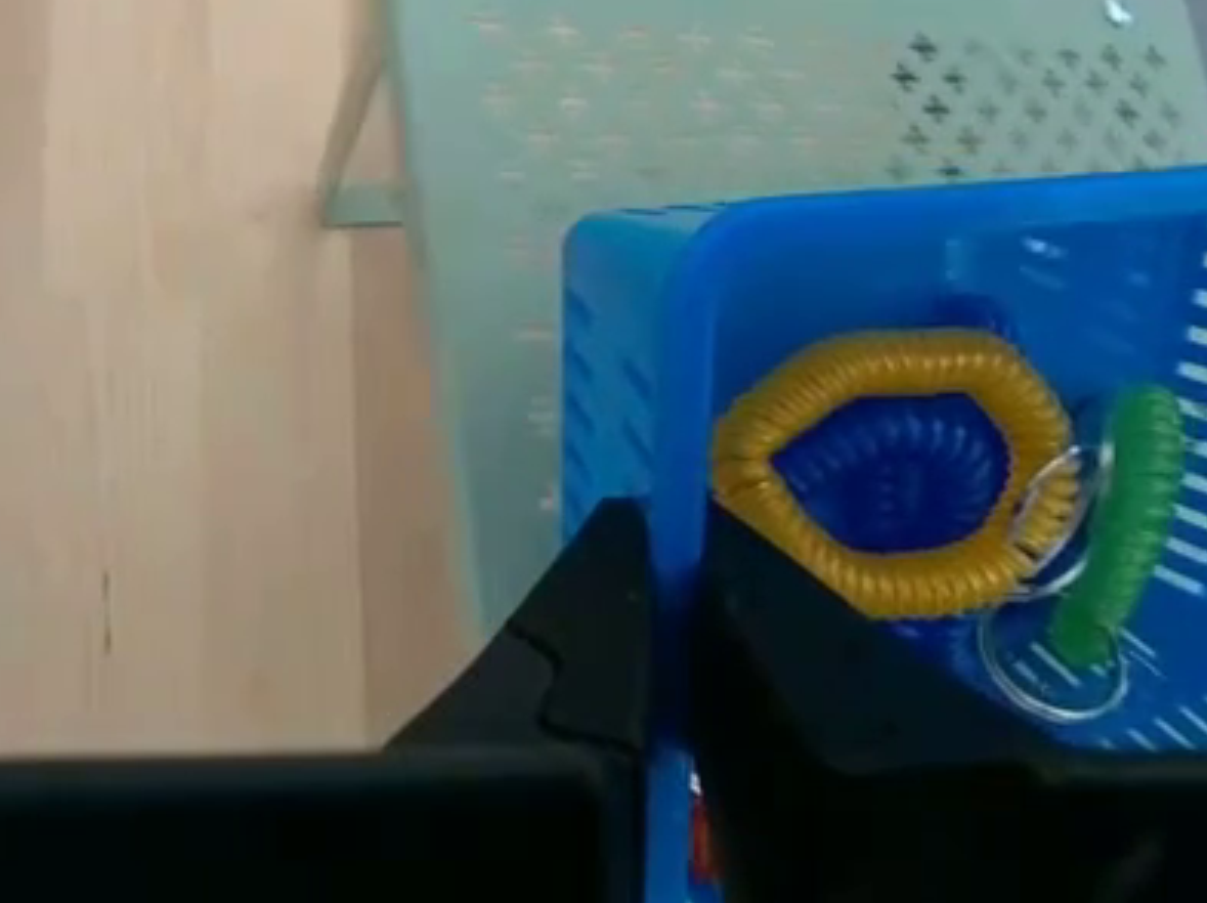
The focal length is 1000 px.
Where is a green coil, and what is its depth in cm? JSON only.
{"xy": [1147, 422], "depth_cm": 17.2}
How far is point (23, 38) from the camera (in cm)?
31.6
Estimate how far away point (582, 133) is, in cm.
20.3
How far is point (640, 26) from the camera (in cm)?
21.4
